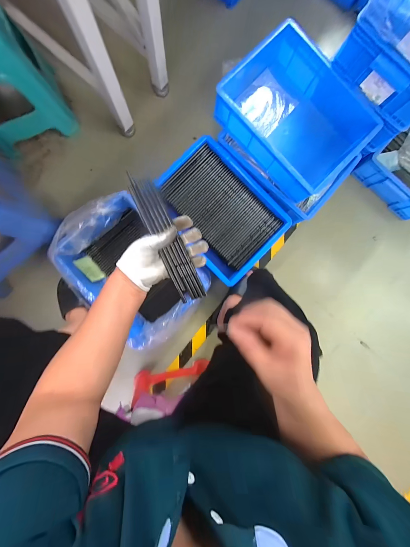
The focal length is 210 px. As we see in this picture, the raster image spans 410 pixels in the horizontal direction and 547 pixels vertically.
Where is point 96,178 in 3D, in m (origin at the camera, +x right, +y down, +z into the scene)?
(-0.404, -0.355, 0.787)

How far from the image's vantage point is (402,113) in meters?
0.620

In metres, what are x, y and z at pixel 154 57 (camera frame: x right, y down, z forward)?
(-0.156, -0.674, 0.657)

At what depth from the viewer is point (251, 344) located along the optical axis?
231mm

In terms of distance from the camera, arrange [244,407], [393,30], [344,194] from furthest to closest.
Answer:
[344,194], [393,30], [244,407]

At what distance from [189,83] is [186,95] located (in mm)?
37

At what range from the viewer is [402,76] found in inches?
21.78

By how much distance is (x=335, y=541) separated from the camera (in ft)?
0.494

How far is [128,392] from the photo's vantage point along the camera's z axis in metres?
0.713

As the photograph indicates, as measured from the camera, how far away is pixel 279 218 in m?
0.720

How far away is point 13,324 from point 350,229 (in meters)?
1.200

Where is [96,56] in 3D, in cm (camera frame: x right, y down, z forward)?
(-26.1, -52.3, 50.8)

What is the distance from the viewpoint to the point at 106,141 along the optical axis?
78.8 centimetres

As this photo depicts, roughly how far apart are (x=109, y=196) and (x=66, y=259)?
240 mm

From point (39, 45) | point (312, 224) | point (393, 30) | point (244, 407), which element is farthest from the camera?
point (312, 224)

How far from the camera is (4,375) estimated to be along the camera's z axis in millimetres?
422

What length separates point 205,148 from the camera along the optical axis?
2.310 ft

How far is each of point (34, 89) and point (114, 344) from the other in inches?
30.40

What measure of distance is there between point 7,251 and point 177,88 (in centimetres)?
80.5

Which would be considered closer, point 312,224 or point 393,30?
point 393,30

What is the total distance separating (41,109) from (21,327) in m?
0.647

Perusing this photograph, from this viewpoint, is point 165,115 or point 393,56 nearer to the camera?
point 393,56

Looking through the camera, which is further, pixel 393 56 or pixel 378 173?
pixel 378 173
